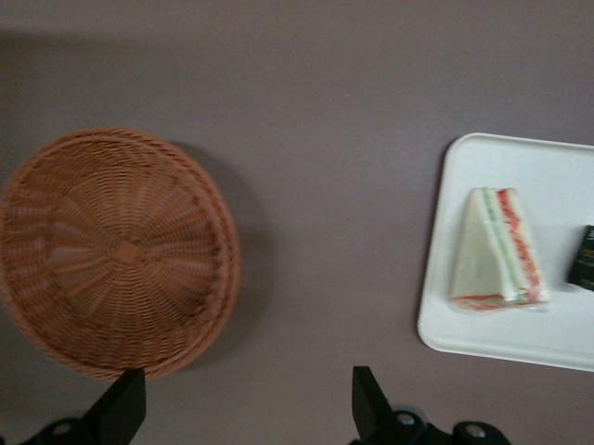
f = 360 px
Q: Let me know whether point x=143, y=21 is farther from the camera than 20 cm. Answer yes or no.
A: yes
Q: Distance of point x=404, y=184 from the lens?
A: approx. 43.3 cm
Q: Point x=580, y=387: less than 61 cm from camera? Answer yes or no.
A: yes
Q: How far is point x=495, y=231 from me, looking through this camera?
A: approx. 38.3 cm
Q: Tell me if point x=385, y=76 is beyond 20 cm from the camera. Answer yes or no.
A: yes
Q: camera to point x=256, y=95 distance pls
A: approx. 43.2 cm
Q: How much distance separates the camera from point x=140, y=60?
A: approx. 43.5 cm
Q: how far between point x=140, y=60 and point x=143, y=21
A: approx. 4.6 cm
